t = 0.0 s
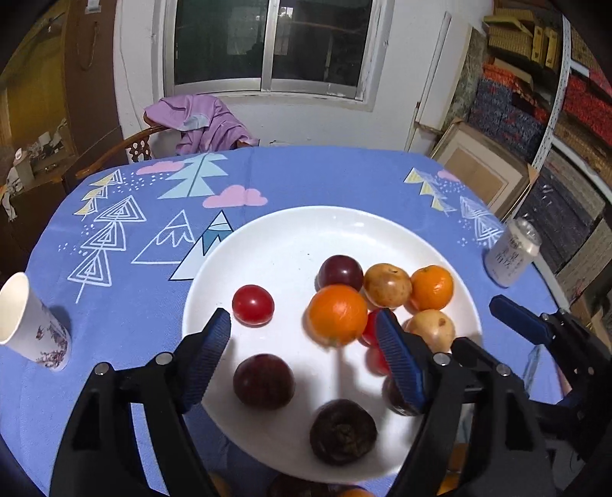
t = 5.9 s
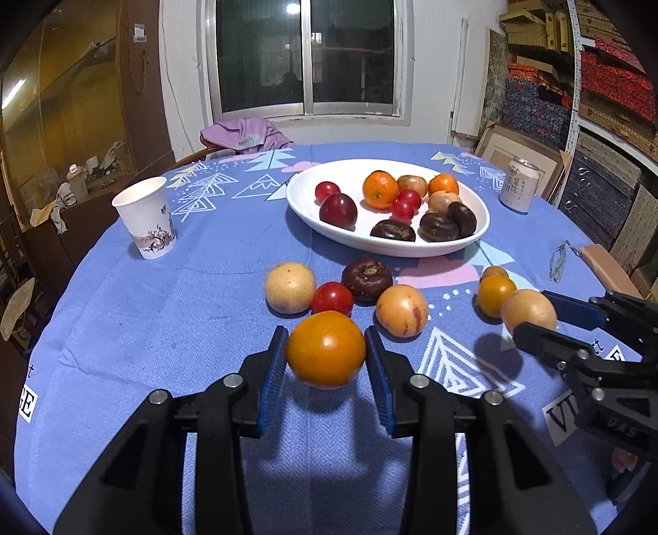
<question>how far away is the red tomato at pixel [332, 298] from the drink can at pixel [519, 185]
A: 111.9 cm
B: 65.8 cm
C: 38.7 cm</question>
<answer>C: 38.7 cm</answer>
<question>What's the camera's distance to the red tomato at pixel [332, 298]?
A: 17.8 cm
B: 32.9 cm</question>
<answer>A: 17.8 cm</answer>
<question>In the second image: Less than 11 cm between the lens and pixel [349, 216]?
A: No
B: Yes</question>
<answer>A: No</answer>
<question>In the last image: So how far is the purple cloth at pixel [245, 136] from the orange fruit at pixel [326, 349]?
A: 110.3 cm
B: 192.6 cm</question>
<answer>A: 110.3 cm</answer>
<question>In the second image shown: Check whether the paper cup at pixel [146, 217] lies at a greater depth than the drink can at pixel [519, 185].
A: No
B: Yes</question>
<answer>A: No</answer>
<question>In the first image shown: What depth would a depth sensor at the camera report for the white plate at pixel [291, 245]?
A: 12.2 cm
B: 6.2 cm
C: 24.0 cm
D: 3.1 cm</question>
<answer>C: 24.0 cm</answer>
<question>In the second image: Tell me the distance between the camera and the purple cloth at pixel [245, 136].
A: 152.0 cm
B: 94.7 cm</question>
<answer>B: 94.7 cm</answer>
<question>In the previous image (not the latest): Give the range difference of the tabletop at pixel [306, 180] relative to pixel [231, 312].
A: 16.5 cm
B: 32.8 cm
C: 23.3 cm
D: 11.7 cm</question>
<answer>A: 16.5 cm</answer>
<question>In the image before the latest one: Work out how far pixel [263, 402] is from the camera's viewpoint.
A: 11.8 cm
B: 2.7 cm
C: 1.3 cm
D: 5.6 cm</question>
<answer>A: 11.8 cm</answer>
